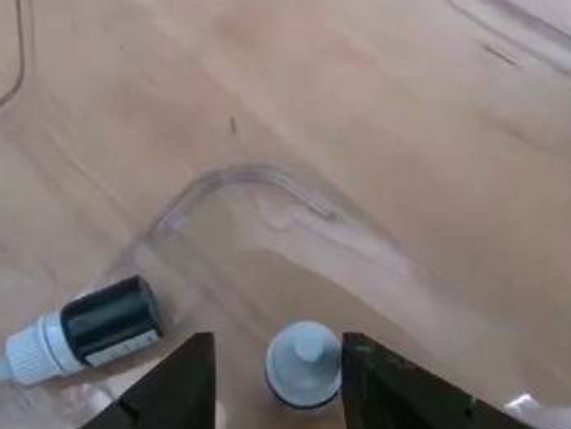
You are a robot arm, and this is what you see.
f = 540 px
pointing at the upright white-capped bottle: required horizontal and vertical move
Measure in inches. Digits only. Count right and down as positive.
(+0.2, +0.2)
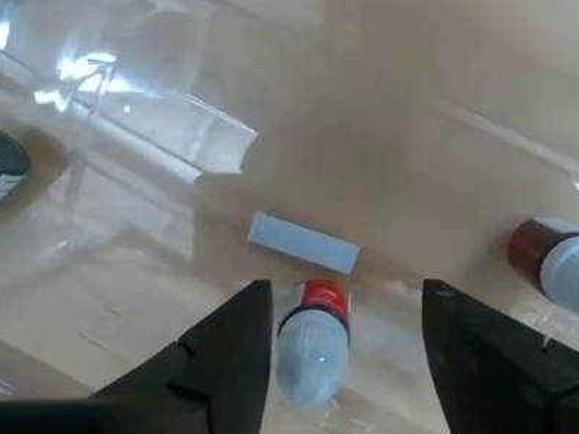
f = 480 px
pointing at the white cap: required horizontal and vertical move
Measure in inches. Digits only. Positive means right and down.
(-0.4, +0.3)
